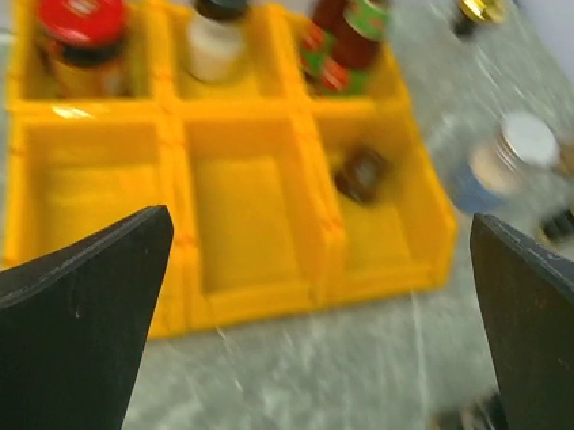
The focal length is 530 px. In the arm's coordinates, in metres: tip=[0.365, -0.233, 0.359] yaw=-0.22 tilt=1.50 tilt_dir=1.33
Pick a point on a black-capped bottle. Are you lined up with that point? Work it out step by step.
Black-capped bottle: pixel (219, 27)
Going straight down, the gripper lands at: (195, 417)
Offset right in the image ≈ -0.045 m (measured in the arm's xy plane; from this camera angle, the point appears right of the landing spot)
Offset up in the image ≈ 0.332 m
Image right, in the arm's axes = (cos(yaw), sin(yaw)) = (cos(-0.22), sin(-0.22)) = (0.976, -0.218)
Image up, in the arm's axes = (-sin(yaw), cos(yaw)) = (0.218, 0.976)
Move = offset right × image right + offset up × image up = -0.045 × (0.976, -0.218) + 0.332 × (0.218, 0.976) = (0.028, 0.334) m
Target = tip + move = (0.365, -0.233) + (0.028, 0.334) = (0.393, 0.101) m
Length of the move = √(0.028² + 0.334²) = 0.335 m
Lined up (within 0.02 m)? 0.335 ≥ 0.02, so no
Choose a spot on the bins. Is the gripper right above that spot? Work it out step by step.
Bins: pixel (235, 224)
Going straight down, the gripper lands at: (195, 417)
Offset right in the image ≈ 0.008 m
Offset up in the image ≈ 0.167 m
Image right, in the arm's axes = (cos(yaw), sin(yaw)) = (cos(-0.22), sin(-0.22)) = (0.976, -0.218)
Image up, in the arm's axes = (-sin(yaw), cos(yaw)) = (0.218, 0.976)
Move = offset right × image right + offset up × image up = 0.008 × (0.976, -0.218) + 0.167 × (0.218, 0.976) = (0.044, 0.161) m
Target = tip + move = (0.365, -0.233) + (0.044, 0.161) = (0.409, -0.072) m
Length of the move = √(0.044² + 0.161²) = 0.167 m
Lined up (within 0.02 m)? 0.167 ≥ 0.02, so no
